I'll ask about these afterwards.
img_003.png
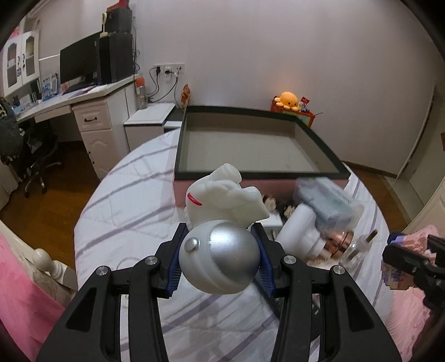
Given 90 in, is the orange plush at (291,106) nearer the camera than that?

Yes

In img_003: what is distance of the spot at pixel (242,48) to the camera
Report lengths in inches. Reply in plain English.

Close to 39.0 in.

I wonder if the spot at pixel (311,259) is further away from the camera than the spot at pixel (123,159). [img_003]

No

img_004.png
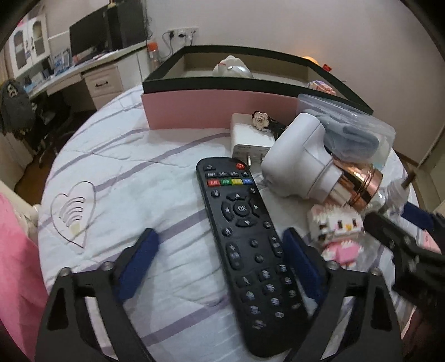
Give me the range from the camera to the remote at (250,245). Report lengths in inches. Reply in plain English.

I'd estimate 3.9 in.

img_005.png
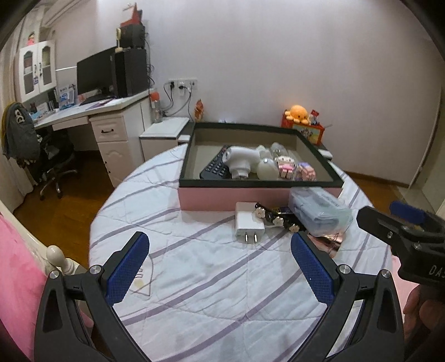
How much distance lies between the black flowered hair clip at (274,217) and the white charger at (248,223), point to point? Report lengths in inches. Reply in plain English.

~1.6 in

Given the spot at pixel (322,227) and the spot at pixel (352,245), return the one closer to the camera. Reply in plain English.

The spot at pixel (322,227) is closest.

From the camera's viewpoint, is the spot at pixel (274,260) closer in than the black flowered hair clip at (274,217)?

Yes

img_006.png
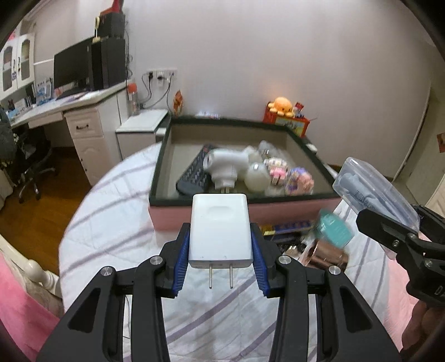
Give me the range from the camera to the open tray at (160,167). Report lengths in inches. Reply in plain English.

Close to 9.2 in.

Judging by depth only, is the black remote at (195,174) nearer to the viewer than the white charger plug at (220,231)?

No

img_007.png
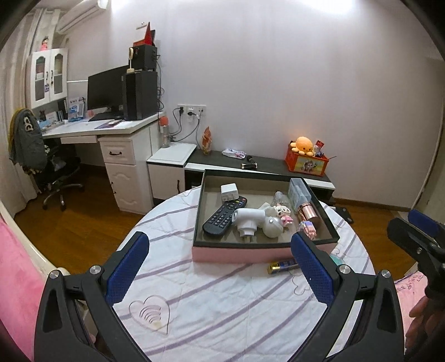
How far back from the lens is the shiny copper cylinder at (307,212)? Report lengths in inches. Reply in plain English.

Roughly 13.8 in.

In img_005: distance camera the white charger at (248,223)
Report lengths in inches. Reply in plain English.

It's roughly 9.0 in from the lens.

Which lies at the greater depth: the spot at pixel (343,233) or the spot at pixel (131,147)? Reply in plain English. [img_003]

It would be the spot at pixel (131,147).

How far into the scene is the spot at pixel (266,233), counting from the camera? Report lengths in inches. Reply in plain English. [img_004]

It's 4.1 in away.

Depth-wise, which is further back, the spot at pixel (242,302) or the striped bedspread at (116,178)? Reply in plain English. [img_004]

I'd go with the striped bedspread at (116,178).

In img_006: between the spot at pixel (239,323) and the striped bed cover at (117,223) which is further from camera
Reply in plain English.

The striped bed cover at (117,223) is more distant.

